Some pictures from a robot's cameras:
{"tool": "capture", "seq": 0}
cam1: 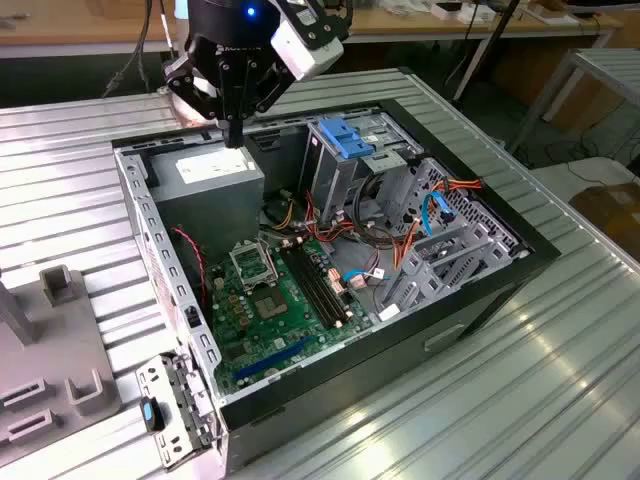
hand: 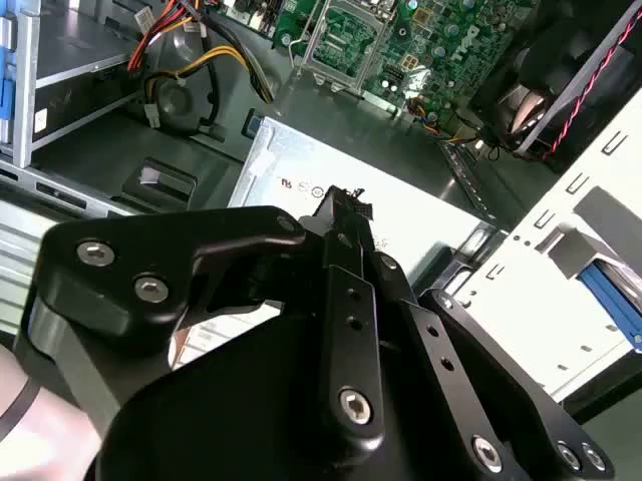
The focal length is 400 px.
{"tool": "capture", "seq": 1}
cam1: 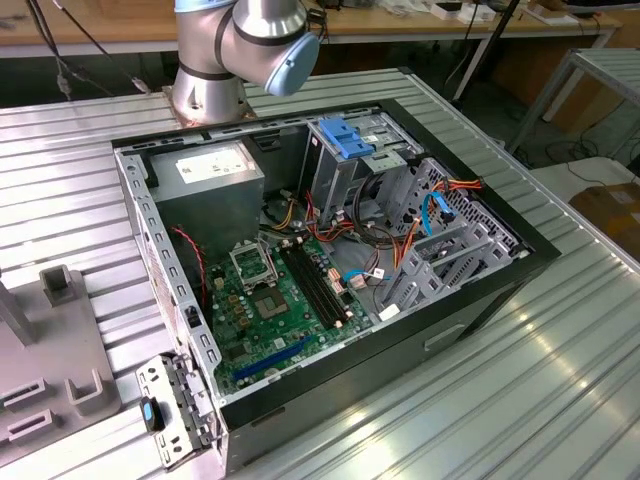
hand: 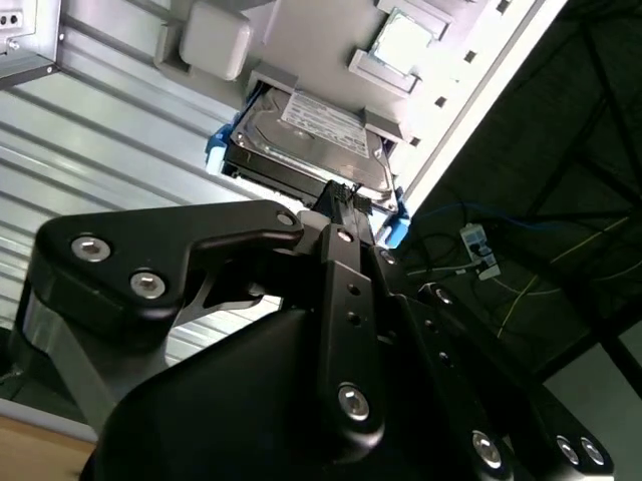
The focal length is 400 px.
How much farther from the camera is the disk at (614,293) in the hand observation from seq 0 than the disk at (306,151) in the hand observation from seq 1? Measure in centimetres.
10.9 cm
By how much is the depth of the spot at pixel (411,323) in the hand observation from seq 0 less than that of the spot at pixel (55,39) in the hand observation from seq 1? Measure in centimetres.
21.8 cm
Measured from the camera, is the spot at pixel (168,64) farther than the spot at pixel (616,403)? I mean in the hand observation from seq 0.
no
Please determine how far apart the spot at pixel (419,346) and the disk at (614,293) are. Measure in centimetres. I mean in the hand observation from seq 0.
about 33.4 cm
